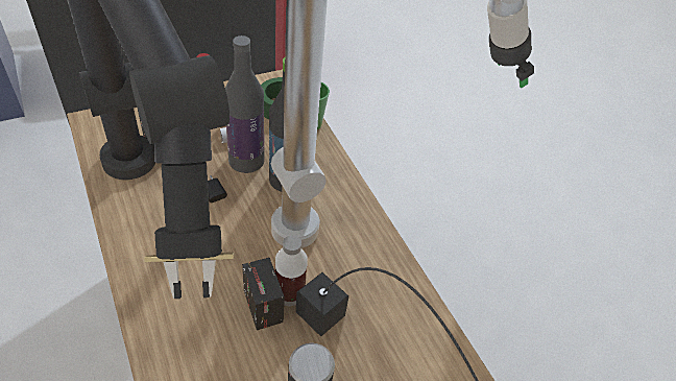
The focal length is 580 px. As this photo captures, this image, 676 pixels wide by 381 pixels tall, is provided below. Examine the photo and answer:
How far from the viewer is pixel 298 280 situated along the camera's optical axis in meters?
0.960

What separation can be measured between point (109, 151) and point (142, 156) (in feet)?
0.224

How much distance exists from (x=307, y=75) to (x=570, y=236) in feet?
5.848

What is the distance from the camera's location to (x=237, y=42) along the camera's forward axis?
1012 mm

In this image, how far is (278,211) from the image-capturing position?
1110mm

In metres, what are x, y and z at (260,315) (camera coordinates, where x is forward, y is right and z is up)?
(0.945, -0.128, -0.206)

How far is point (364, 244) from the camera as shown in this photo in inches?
44.05

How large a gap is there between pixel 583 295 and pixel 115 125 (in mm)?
1731

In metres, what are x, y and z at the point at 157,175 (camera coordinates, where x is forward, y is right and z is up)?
(1.188, -0.374, 0.030)

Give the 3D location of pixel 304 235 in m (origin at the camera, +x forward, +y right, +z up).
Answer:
(1.077, -0.064, -0.084)

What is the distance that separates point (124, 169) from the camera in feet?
3.766

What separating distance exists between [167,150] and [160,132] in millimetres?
23

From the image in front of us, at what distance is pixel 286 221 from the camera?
3.516 feet

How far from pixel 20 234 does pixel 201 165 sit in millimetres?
1714

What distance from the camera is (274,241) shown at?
1.104 metres

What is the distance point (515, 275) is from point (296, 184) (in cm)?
141.2

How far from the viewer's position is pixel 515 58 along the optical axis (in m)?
1.008

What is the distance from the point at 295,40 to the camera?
0.773 meters
